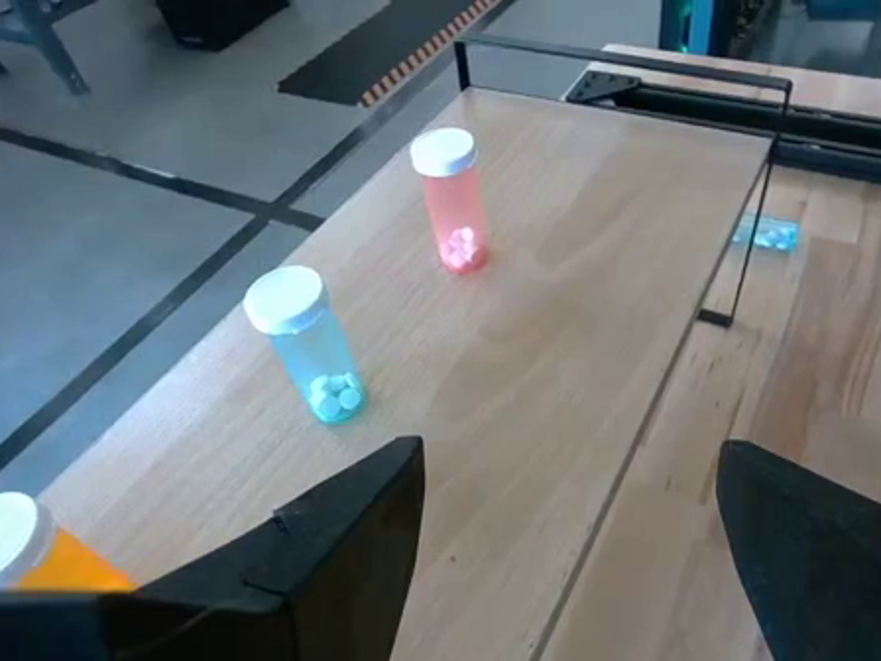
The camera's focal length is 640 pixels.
Fingertips: closer than 0.08 m to the white cap @ (445, 148)?
A. No
B. Yes
A
Is the gap between the fingertips and the orange bottle @ (2, 549) smaller than 0.1 m?
A. Yes
B. No
B
